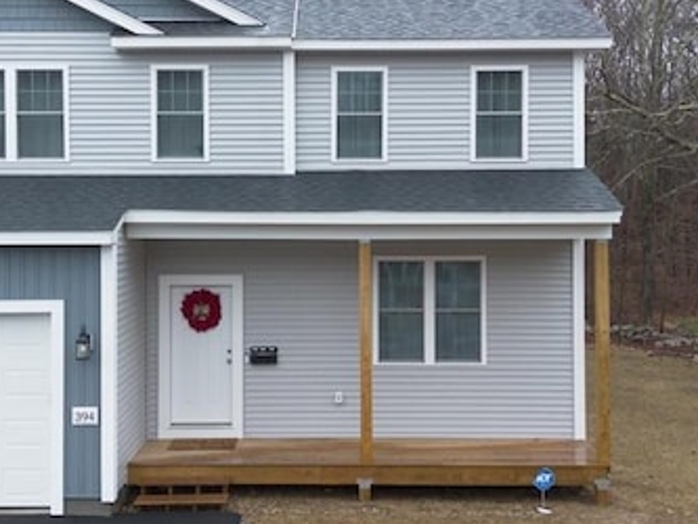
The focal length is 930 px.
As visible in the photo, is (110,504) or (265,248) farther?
(265,248)

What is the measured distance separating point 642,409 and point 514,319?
4981mm

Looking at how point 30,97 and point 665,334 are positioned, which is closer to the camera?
point 30,97

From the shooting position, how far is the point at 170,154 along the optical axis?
36.2ft

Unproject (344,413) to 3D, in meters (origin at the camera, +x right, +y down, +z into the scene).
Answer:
(-0.05, 1.77, 10.92)

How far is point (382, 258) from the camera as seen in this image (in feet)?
35.8

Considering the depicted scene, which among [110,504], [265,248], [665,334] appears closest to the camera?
[110,504]

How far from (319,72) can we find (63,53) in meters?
3.04

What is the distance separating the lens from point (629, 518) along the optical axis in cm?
908

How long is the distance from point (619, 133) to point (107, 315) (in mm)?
14790

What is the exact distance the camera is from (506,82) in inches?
447

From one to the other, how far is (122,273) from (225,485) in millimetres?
2377

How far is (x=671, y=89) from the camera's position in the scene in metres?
23.1

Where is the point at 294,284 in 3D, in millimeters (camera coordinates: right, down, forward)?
(-639, 254, 10866)

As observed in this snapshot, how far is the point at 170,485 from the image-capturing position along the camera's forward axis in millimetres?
9368

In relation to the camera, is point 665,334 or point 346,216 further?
point 665,334

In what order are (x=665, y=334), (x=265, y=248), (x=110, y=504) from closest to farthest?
(x=110, y=504) < (x=265, y=248) < (x=665, y=334)

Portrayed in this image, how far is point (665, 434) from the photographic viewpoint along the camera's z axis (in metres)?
13.0

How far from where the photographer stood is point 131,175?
10911mm

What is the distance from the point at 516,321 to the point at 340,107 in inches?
131

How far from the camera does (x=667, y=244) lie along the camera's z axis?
23372mm

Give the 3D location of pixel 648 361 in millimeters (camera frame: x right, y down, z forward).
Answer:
(6409, 2122, 20200)

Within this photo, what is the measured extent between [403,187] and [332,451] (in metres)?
3.03
